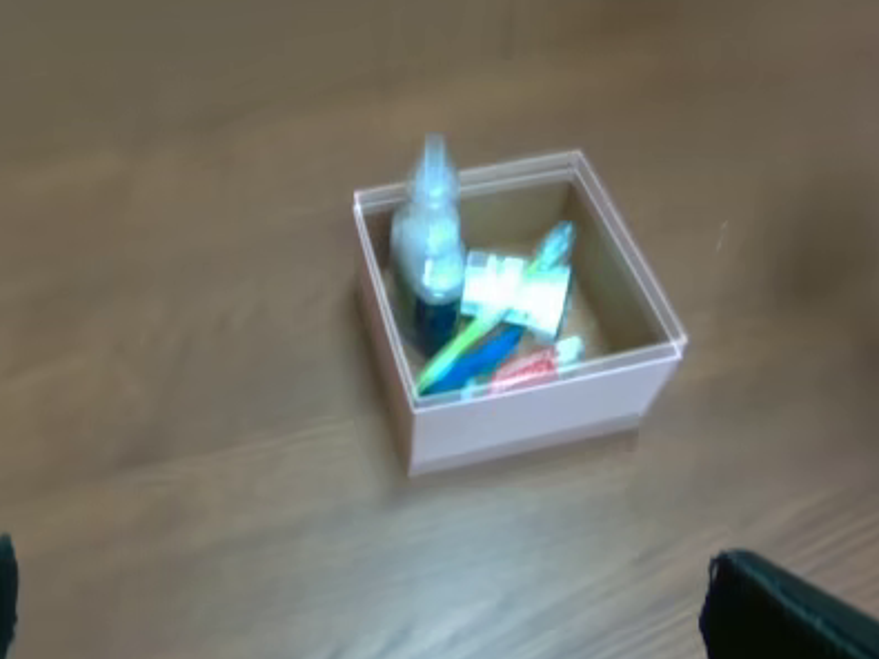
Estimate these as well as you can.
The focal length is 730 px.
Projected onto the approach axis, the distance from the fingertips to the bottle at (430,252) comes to sixteen inches.
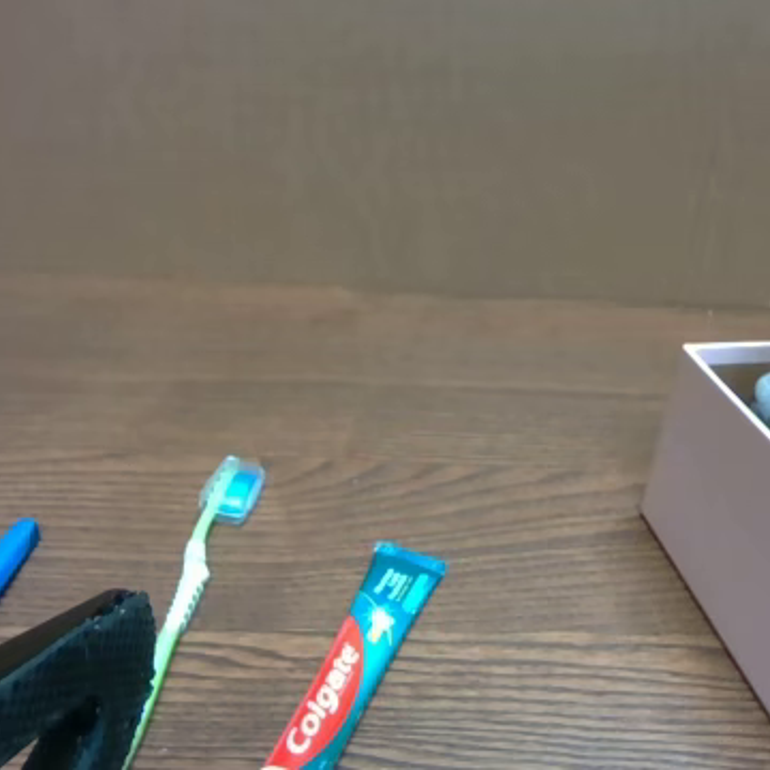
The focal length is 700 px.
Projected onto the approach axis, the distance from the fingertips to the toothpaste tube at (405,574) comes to seven inches.
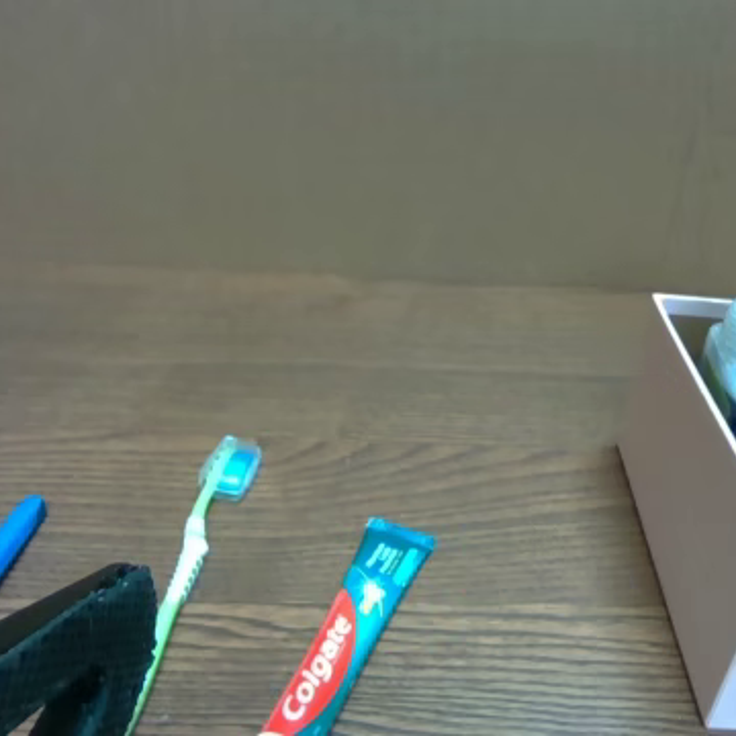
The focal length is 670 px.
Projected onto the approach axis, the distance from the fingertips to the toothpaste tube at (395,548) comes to seven inches.
